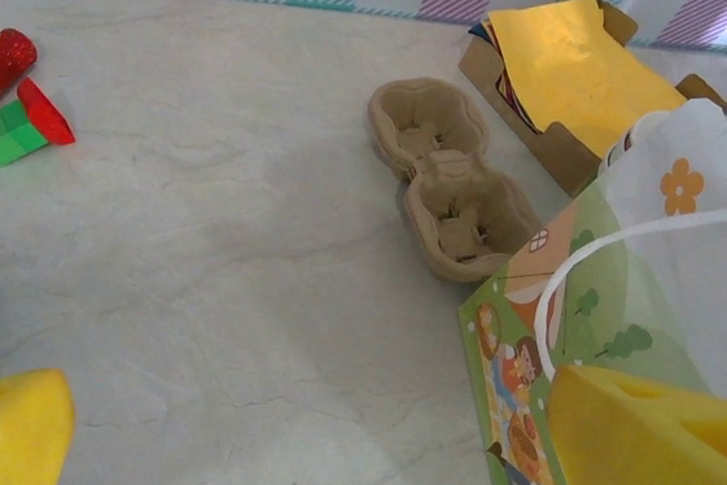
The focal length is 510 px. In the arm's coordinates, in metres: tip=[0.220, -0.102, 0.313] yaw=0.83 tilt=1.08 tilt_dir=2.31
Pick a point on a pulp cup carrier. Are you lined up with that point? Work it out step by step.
Pulp cup carrier: pixel (449, 177)
Where the gripper would land if lowered vertically: below the image
Gap right in the image ≈ 0.166 m
Gap up in the image ≈ 0.254 m
Image right, in the arm's axes = (cos(yaw), sin(yaw)) = (cos(0.83), sin(0.83)) = (0.675, 0.738)
Image up, in the arm's axes = (-sin(yaw), cos(yaw)) = (-0.738, 0.675)
Move = gap right · image right + gap up · image up = 0.166 · (0.675, 0.738) + 0.254 · (-0.738, 0.675) = (-0.075, 0.294) m
Target = tip + move = (0.220, -0.102) + (-0.075, 0.294) = (0.145, 0.192) m
Length of the move = √((-0.075)² + 0.294²) = 0.303 m
Lined up (within 0.02 m)? 0.303 ≥ 0.02, so no
